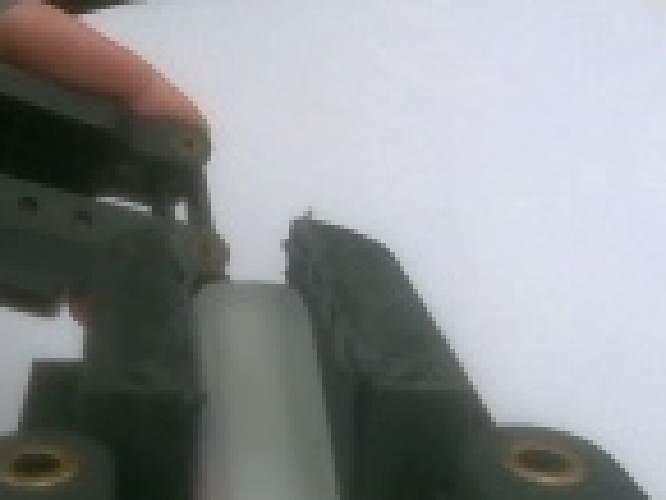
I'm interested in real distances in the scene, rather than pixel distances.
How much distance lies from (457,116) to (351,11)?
9.8 centimetres

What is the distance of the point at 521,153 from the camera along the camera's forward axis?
413 millimetres

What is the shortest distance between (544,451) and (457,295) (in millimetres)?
276

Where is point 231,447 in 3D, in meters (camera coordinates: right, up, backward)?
(-0.009, -0.017, -0.085)

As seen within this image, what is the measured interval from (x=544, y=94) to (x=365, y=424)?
0.379 m

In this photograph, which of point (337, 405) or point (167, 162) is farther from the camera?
point (167, 162)

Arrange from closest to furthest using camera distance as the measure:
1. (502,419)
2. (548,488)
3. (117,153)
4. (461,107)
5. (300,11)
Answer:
(548,488), (117,153), (502,419), (461,107), (300,11)

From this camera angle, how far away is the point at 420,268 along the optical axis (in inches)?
14.30

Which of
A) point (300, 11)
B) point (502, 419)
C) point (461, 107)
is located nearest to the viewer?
point (502, 419)

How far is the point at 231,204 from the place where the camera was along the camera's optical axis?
15.26 inches

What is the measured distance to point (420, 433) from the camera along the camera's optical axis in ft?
0.272

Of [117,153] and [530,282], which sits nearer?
[117,153]

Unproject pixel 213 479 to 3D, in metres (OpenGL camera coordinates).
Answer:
(-0.010, -0.019, -0.082)

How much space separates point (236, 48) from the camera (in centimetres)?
47.0

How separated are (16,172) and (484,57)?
314 mm

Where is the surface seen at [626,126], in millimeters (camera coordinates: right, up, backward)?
(115, 50, -428)

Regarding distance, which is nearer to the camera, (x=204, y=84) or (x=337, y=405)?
(x=337, y=405)

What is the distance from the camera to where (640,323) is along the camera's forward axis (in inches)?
13.65

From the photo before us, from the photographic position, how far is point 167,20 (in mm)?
490

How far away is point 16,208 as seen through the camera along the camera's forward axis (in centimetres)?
17.2

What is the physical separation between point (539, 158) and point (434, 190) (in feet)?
0.152

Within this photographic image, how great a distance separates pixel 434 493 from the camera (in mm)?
84

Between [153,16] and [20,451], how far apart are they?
449 millimetres
